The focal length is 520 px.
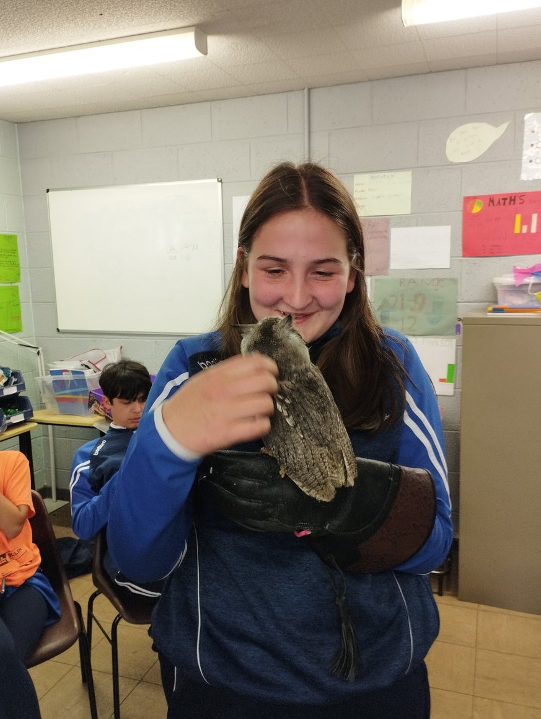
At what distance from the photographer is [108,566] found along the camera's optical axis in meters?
1.99

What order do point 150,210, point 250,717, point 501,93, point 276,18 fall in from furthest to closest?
point 150,210 → point 501,93 → point 276,18 → point 250,717

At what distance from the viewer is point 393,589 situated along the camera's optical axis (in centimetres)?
85

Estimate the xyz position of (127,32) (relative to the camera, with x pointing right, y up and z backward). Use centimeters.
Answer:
(-74, 169, -267)

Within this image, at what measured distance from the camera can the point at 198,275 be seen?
157 inches

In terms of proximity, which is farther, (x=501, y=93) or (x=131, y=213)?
(x=131, y=213)

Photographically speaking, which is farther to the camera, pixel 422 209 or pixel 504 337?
pixel 422 209

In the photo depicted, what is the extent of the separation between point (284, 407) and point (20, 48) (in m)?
3.03

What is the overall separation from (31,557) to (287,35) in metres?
2.74

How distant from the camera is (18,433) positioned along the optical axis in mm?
3615

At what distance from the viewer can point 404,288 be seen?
3578mm

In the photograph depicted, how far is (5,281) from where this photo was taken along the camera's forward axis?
4.28 meters

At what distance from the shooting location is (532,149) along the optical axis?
320 cm

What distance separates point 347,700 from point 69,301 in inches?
164

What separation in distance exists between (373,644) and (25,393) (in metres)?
4.36

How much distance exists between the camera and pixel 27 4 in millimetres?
2309

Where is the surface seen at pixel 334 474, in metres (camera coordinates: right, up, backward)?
(0.09, -0.17, -0.76)

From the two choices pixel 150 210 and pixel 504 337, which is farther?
pixel 150 210

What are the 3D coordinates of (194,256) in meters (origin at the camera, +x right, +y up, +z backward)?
(-0.59, 0.79, -3.98)

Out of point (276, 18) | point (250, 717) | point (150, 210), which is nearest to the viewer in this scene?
point (250, 717)

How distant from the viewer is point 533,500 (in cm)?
291

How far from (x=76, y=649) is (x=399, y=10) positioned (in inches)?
140

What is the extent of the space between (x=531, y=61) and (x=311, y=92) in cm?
136
